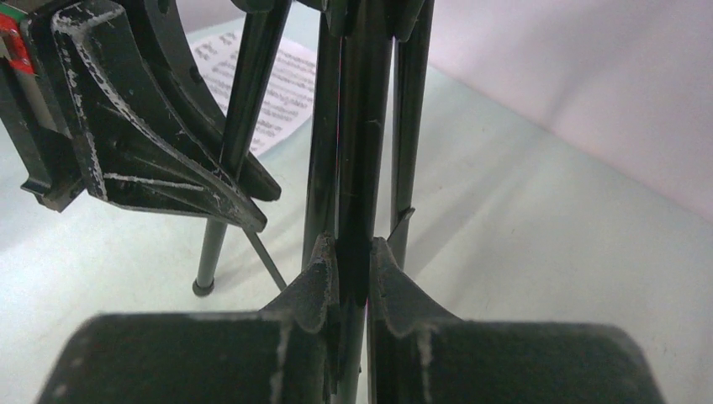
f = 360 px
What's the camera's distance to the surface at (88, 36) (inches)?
Roughly 4.7 in.

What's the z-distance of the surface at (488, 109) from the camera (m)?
I'd estimate 0.605 m.

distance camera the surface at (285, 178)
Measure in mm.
Looks like 451 mm.

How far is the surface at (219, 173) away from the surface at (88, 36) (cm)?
roughly 7.4 cm

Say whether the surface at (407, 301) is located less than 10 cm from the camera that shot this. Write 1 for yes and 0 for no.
1

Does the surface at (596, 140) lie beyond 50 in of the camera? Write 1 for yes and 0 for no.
0

